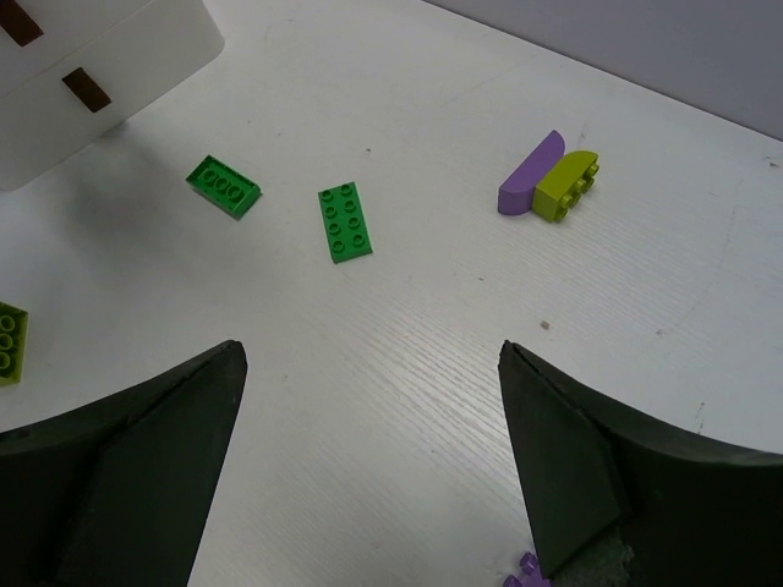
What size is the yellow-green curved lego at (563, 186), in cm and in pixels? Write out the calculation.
True span ≈ 5.5 cm
Edge pixels: (538, 213), (594, 153)
Span in pixels = √((594 - 538)² + (213 - 153)²) = 82 px
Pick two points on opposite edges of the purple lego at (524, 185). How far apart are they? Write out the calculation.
True span ≈ 6.6 cm
Edge pixels: (501, 213), (563, 141)
Span in pixels = √((563 - 501)² + (213 - 141)²) = 95 px
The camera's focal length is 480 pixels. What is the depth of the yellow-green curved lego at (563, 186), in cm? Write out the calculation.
Depth = focal length × true span / span in pixels = 480 × 5.5 / 82 = 32.2 cm
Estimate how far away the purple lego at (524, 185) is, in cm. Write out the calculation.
Depth = focal length × true span / span in pixels = 480 × 6.6 / 95 = 33.3 cm
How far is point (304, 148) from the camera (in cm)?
42.3
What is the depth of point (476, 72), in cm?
42.0
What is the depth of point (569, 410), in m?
0.094
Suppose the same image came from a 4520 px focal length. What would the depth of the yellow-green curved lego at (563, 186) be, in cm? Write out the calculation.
Depth = focal length × true span / span in pixels = 4520 × 5.5 / 82 = 303.2 cm
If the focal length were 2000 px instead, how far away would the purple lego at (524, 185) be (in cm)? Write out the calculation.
Depth = focal length × true span / span in pixels = 2000 × 6.6 / 95 = 138.9 cm
